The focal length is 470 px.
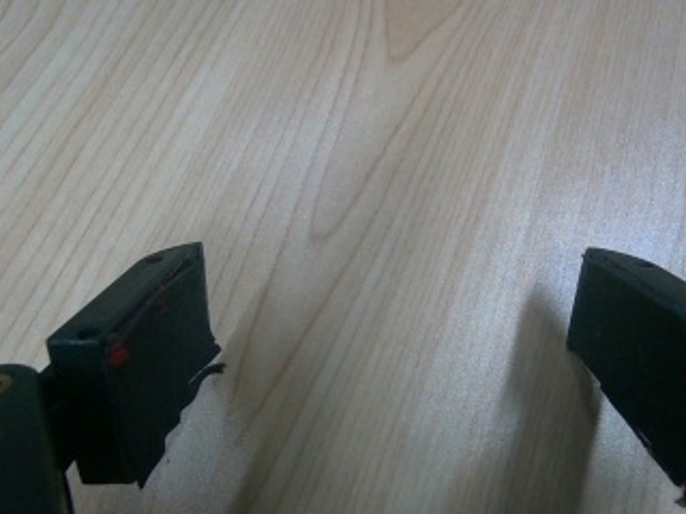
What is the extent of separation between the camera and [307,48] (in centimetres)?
13.7

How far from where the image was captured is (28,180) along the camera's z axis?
0.128 m

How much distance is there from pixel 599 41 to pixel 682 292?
0.303 ft

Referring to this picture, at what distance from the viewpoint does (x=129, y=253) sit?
118 mm

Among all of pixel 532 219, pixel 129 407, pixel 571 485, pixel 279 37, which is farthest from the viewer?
pixel 279 37

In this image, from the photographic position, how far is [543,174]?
0.117 metres

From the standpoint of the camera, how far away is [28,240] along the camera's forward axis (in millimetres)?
121

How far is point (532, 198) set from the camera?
0.376 ft

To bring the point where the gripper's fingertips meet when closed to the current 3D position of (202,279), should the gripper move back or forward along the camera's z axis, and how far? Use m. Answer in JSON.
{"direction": "back", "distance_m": 0.025}

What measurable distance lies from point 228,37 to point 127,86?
33 millimetres

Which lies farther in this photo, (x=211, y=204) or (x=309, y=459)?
(x=211, y=204)

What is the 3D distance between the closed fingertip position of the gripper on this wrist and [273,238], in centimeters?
3.1

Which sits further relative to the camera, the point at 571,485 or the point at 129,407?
the point at 571,485

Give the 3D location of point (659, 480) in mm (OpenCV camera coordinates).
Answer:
(63, 45, 91)

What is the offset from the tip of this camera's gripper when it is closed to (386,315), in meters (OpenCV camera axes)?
(-0.001, 0.006, -0.006)

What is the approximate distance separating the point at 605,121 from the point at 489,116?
0.098 ft

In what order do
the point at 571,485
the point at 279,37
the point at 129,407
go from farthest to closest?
the point at 279,37, the point at 571,485, the point at 129,407

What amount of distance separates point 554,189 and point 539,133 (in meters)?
0.017

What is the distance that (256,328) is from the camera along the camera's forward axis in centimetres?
10.8

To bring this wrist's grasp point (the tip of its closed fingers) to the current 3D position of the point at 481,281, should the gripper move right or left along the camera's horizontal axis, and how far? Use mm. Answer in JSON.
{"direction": "right", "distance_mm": 22}

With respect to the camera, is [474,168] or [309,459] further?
[474,168]

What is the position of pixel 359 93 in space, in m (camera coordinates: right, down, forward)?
(0.004, -0.046, 0.130)

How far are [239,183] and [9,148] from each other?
0.228 ft

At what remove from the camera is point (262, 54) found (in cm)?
13.7

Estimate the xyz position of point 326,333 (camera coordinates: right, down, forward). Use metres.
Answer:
(-0.004, 0.017, 0.107)

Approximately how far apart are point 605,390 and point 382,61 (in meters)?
0.101

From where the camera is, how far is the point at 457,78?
129mm
